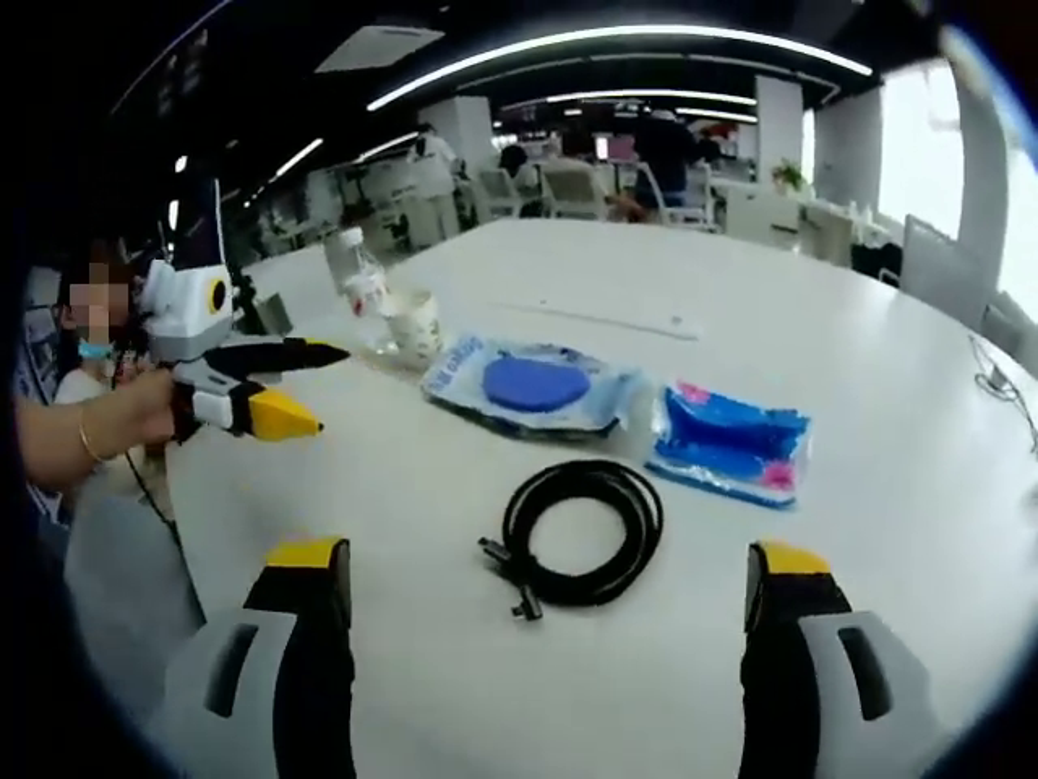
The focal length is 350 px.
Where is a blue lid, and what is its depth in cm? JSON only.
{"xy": [521, 385], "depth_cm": 33.5}
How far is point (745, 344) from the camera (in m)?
0.372
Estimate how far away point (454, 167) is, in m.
2.945
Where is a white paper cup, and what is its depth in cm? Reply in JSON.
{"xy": [416, 312], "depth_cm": 34.8}
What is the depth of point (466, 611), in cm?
18.5
